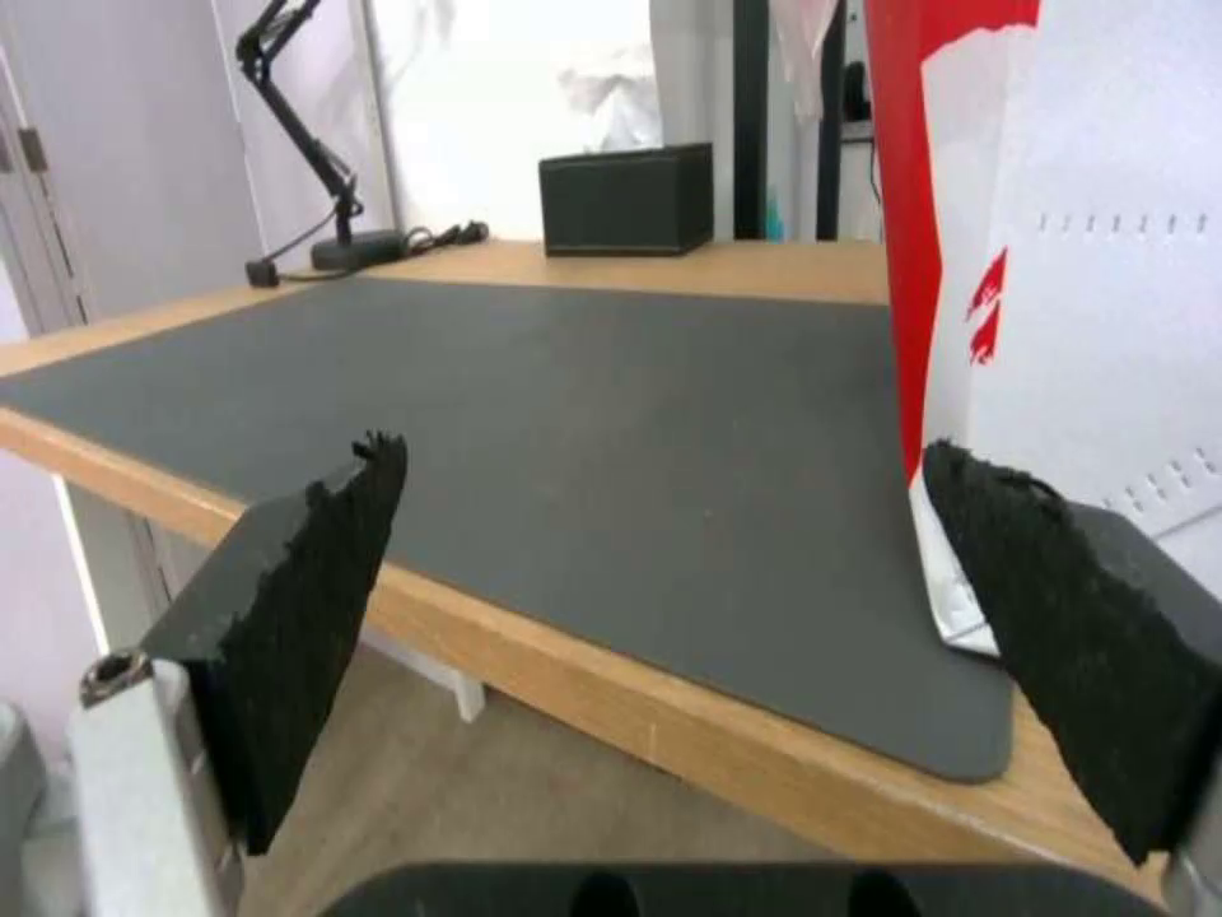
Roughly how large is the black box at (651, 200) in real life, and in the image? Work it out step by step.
True size ≈ 22.6 cm
Edge pixels: (542, 210), (712, 196)
Size in the image = sqrt((712 - 542)^2 + (210 - 196)^2) = 171 px
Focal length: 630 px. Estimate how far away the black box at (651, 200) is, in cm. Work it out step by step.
Depth = focal length * true size / size in the image = 630 * 22.6 / 171 = 83.3 cm
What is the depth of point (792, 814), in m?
0.207
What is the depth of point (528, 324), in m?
0.591
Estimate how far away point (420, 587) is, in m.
0.286
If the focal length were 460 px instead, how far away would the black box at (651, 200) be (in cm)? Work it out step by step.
Depth = focal length * true size / size in the image = 460 * 22.6 / 171 = 60.8 cm
